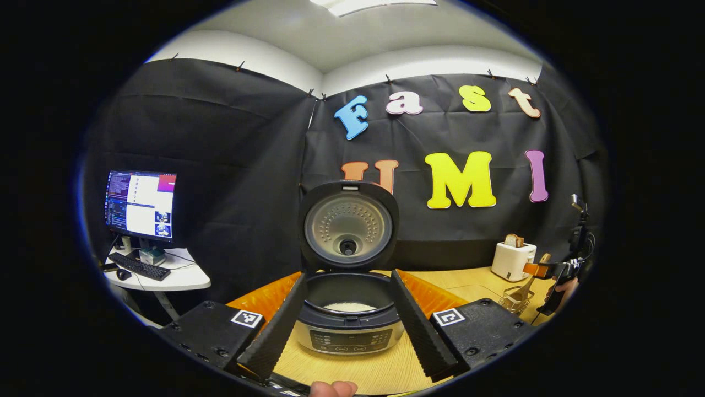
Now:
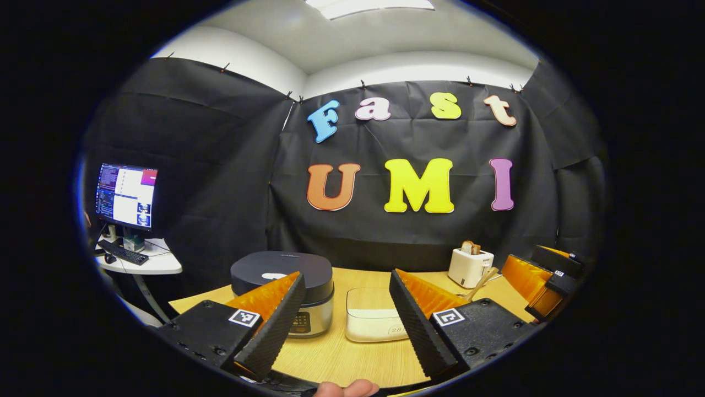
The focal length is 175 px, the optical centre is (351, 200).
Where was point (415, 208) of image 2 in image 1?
[459, 203]
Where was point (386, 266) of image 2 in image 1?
[430, 265]
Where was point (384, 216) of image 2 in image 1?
[428, 214]
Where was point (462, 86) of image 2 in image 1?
[486, 79]
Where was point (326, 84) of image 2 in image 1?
[346, 81]
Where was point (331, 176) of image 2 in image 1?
[367, 173]
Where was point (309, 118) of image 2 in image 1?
[336, 115]
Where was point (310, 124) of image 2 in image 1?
[338, 121]
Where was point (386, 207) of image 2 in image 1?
[430, 204]
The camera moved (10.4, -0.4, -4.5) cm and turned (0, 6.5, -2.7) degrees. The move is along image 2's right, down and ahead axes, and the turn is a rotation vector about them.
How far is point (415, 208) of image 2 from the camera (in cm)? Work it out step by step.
In image 1: (459, 203)
Lens distortion: too large to triangulate
Depth ≈ 76.8 cm
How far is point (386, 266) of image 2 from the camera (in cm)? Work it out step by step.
In image 1: (430, 265)
Lens distortion: too large to triangulate
Depth ≈ 79.7 cm
